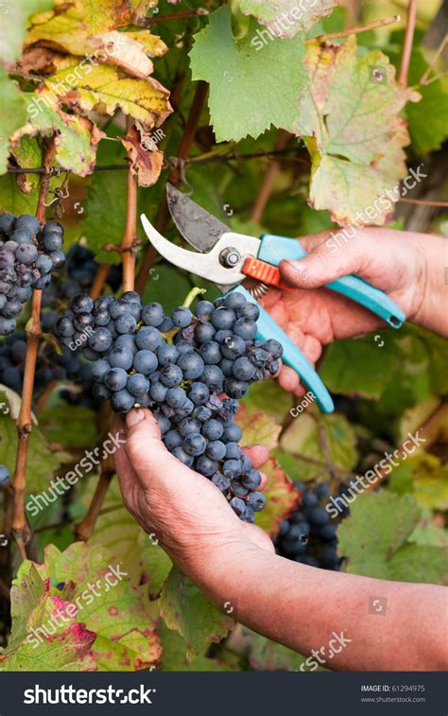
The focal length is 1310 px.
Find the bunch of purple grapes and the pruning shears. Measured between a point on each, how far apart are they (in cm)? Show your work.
Bunch of purple grapes: pixel (180, 376), depth ≈ 82.9 cm
Pruning shears: pixel (264, 271), depth ≈ 93.5 cm
Difference across the image ≈ 9.2 cm
Depth difference = 93.5 - 82.9 = 10.6 cm
Distance = √(difference across the image² + depth difference²) = √(9.2² + 10.6²) = 14.0 cm
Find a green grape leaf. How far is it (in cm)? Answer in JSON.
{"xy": [353, 132], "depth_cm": 100.1}
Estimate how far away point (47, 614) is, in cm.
85.0
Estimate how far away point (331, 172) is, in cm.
97.2
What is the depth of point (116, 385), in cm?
81.9
